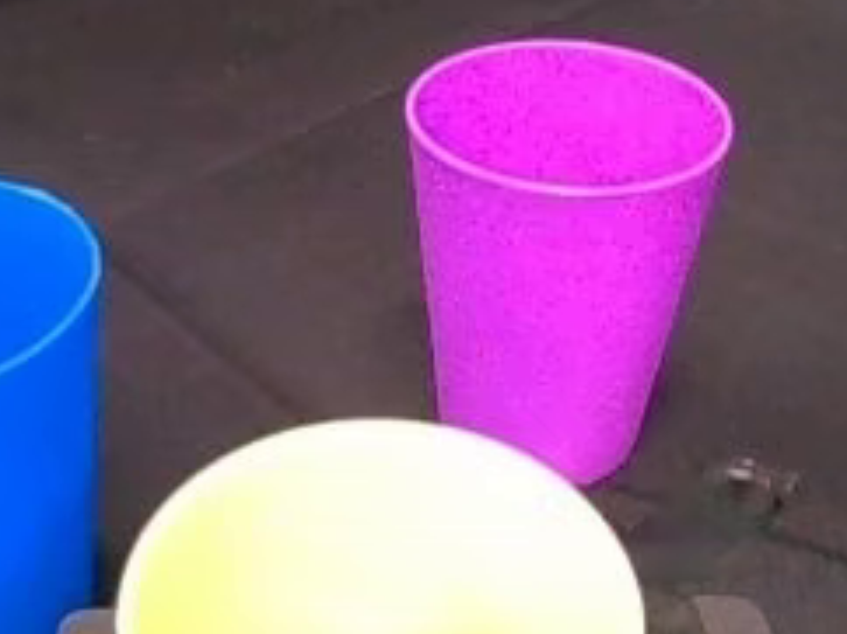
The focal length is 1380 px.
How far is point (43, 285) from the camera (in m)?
0.255
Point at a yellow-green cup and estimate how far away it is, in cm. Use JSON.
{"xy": [372, 618], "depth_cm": 20.0}
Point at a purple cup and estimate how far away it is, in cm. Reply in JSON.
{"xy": [568, 155], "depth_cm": 30.9}
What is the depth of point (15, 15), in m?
0.506
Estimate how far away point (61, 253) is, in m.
0.246
